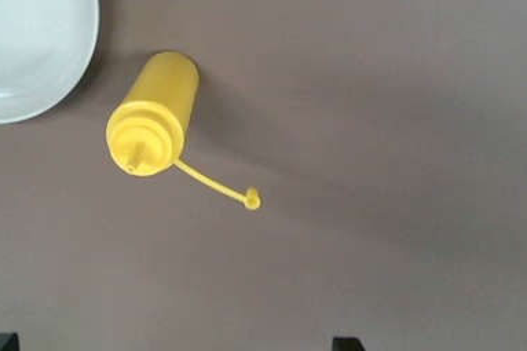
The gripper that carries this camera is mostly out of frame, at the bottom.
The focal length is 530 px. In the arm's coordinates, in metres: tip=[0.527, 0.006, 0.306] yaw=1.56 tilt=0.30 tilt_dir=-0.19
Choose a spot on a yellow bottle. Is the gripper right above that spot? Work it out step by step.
Yellow bottle: pixel (146, 131)
Spot straight below the gripper: (218, 79)
Error right in the picture ≈ -0.036 m
Error up in the picture ≈ 0.011 m, ignoring height (the point only appears below the landing spot because of the viewpoint)
Picture right, in the arm's axes = (cos(yaw), sin(yaw)) = (cos(1.56), sin(1.56)) = (0.011, 1.000)
Picture up, in the arm's axes = (-sin(yaw), cos(yaw)) = (-1.000, 0.011)
Move = error right × picture right + error up × picture up = -0.036 × (0.011, 1.000) + 0.011 × (-1.000, 0.011) = (-0.011, -0.036) m
Goal = tip + move = (0.527, 0.006) + (-0.011, -0.036) = (0.516, -0.030) m
Length of the move = √((-0.011)² + (-0.036)²) = 0.038 m
Lined up (within 0.02 m)? 0.038 ≥ 0.02, so no
